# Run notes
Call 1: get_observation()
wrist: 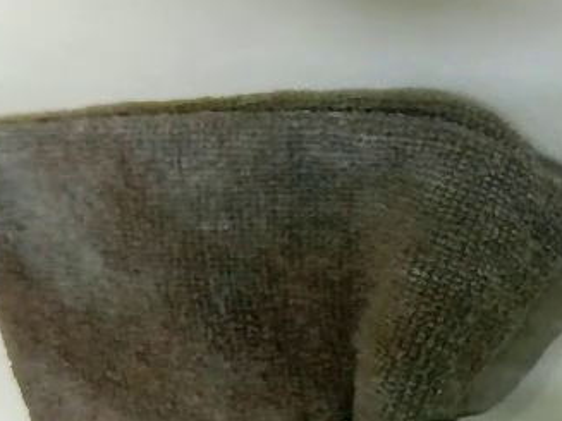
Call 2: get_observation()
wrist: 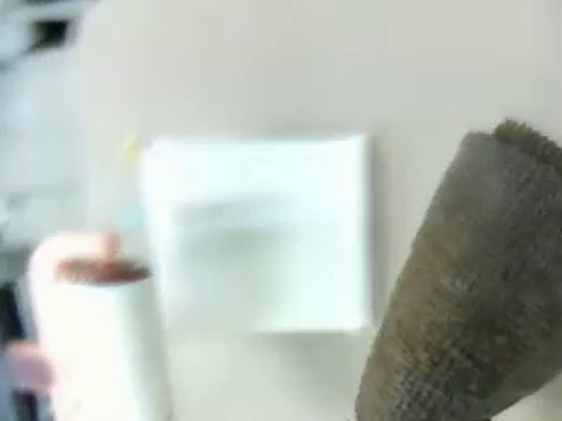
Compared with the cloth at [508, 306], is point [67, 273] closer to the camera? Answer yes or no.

No.

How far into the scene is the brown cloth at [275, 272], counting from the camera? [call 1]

141 mm.

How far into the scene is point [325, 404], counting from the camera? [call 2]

Estimated at 384 mm.

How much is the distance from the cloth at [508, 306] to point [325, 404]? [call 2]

It comes to 295 mm.

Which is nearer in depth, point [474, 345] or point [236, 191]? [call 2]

The closer one is point [474, 345].

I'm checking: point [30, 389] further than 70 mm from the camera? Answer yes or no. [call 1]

Yes.

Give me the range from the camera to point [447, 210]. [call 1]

I'd estimate 123 mm.

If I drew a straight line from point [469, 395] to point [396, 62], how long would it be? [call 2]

228 mm

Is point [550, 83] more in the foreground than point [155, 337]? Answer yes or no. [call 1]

Yes.

